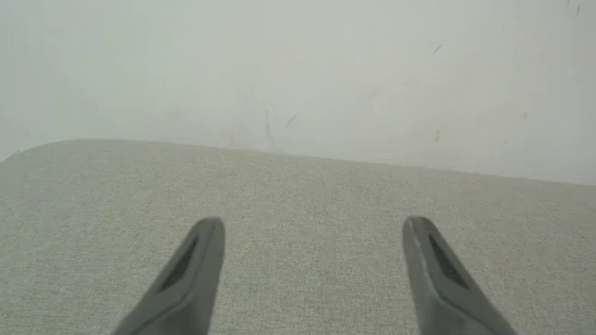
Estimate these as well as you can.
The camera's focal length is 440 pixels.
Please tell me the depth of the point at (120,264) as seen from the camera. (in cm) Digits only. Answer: 32.5
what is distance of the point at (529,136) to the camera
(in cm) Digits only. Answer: 65.1
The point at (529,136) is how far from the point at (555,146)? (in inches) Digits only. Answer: 1.8
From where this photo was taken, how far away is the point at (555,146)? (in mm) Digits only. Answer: 654
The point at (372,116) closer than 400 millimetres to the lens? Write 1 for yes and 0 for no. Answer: 0
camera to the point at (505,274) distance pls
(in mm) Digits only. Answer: 320
